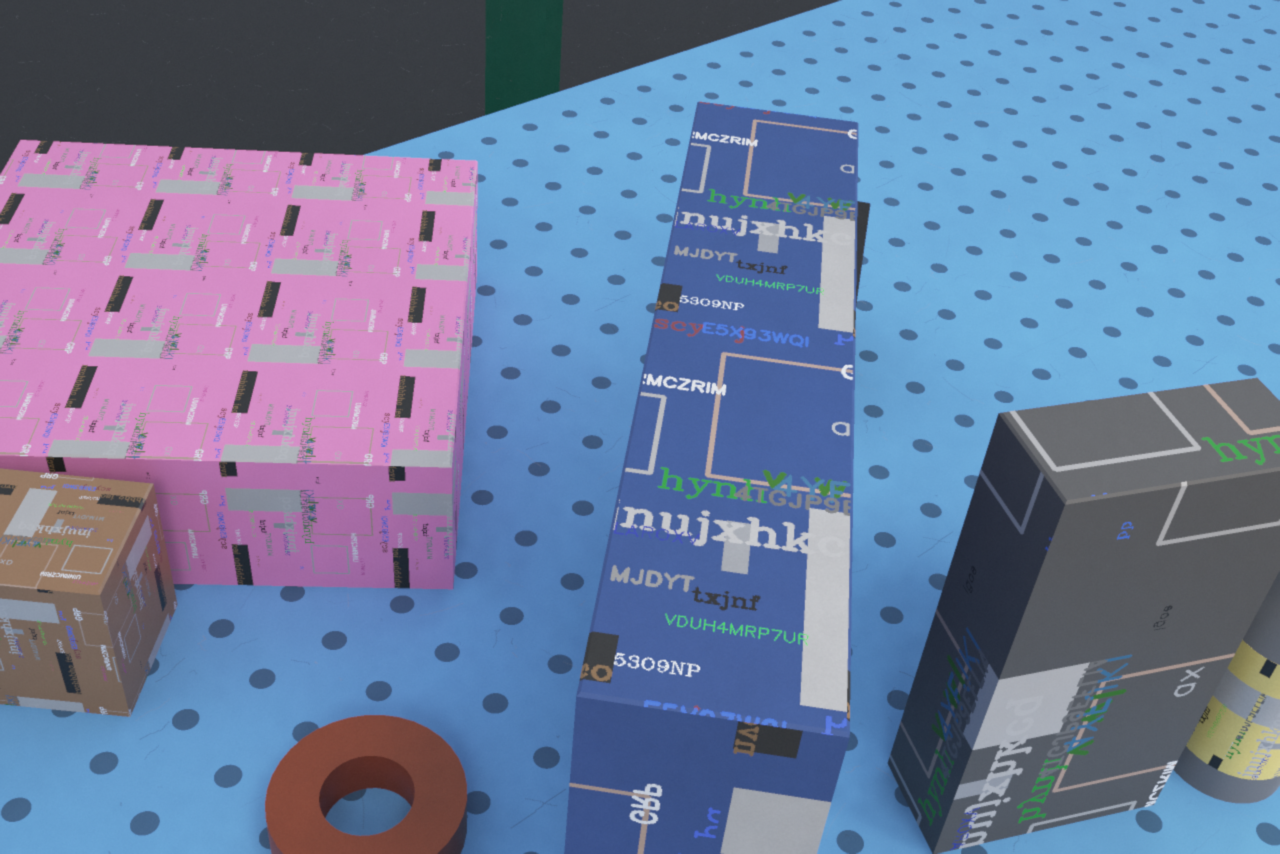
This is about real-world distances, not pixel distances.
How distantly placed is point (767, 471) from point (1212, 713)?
0.257m

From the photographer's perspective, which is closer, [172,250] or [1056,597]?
[1056,597]

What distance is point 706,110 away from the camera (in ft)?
1.595

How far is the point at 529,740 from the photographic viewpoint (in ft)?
1.717

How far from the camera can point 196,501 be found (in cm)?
53.8

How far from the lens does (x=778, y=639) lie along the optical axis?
1.001 feet

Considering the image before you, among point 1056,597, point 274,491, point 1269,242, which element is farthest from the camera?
point 1269,242

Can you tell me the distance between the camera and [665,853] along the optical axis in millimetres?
322

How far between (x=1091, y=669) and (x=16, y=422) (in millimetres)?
396

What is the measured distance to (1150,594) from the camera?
42.9 cm

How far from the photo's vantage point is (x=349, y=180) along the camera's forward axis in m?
0.681

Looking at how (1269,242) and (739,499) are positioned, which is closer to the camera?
(739,499)

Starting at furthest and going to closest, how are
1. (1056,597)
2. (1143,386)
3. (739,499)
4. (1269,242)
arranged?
(1269,242), (1143,386), (1056,597), (739,499)

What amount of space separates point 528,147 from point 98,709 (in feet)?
1.495

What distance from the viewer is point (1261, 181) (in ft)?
2.937

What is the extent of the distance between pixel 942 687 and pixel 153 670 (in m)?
0.293

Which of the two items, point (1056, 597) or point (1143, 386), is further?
point (1143, 386)

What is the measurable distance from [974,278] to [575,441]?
0.268 meters

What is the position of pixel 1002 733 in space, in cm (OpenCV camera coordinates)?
(11.8, 10.0, 45.8)

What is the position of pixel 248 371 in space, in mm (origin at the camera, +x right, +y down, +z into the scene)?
(-157, -22, 565)

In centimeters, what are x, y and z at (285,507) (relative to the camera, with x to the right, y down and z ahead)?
(-13.6, 3.1, 54.2)

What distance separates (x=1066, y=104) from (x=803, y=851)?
757 millimetres

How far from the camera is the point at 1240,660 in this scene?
49.1 centimetres
